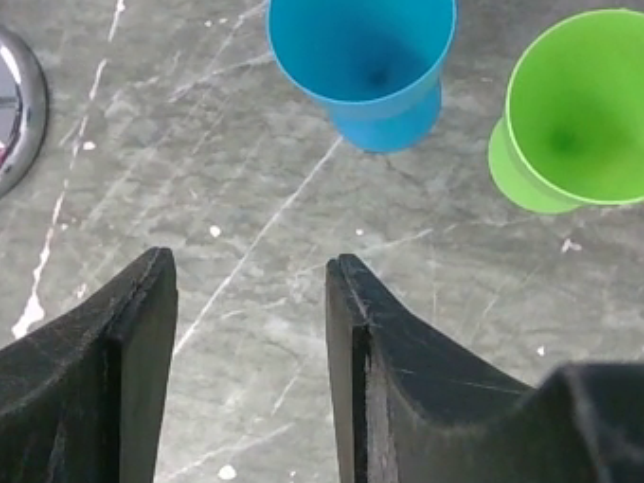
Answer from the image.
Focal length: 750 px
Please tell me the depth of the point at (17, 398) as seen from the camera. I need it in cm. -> It's roughly 7.5 cm from the lens.
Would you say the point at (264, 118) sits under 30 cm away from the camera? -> No
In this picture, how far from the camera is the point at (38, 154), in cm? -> About 52.5 cm.
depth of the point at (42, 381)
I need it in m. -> Depth: 0.082 m.
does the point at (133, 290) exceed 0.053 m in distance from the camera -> Yes
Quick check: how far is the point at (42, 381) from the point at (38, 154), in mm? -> Close to 483 mm.
